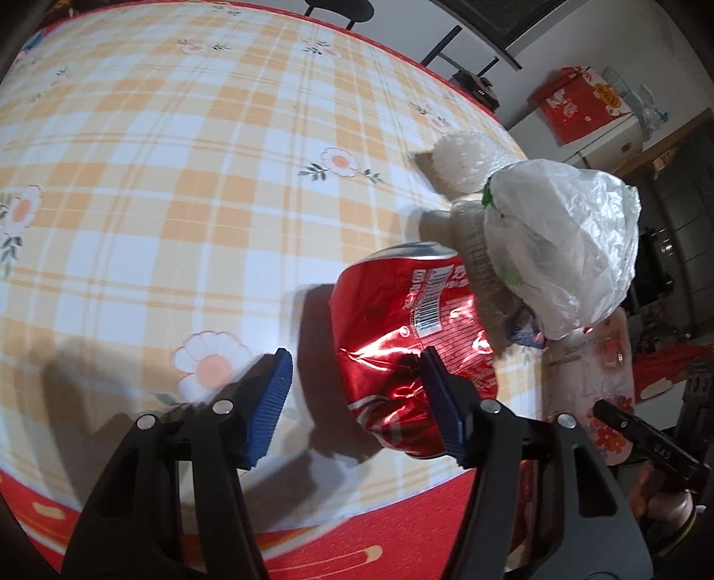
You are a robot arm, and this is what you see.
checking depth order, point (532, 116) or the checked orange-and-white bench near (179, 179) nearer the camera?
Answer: The checked orange-and-white bench near (179, 179) is closer.
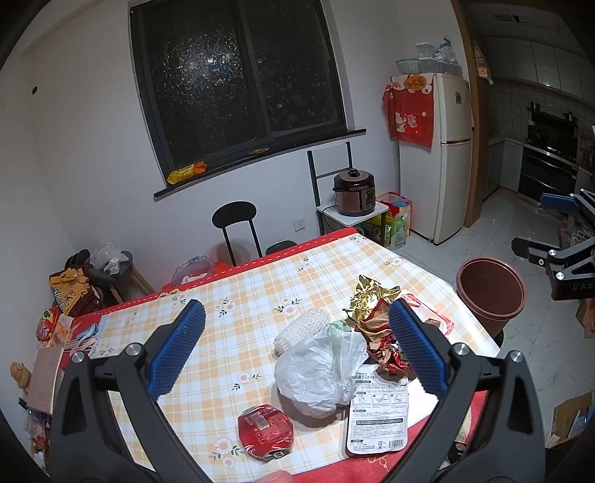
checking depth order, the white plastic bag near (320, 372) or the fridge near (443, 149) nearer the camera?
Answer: The white plastic bag is closer.
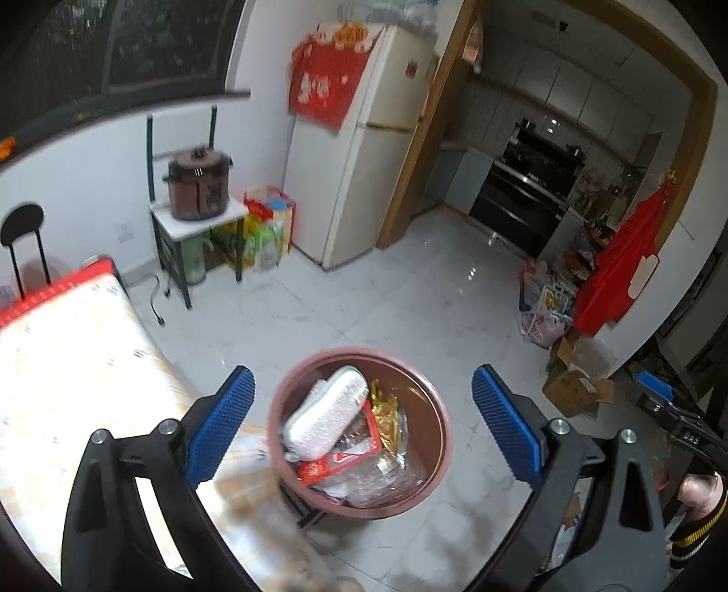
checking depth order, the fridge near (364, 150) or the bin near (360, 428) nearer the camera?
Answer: The bin is closer.
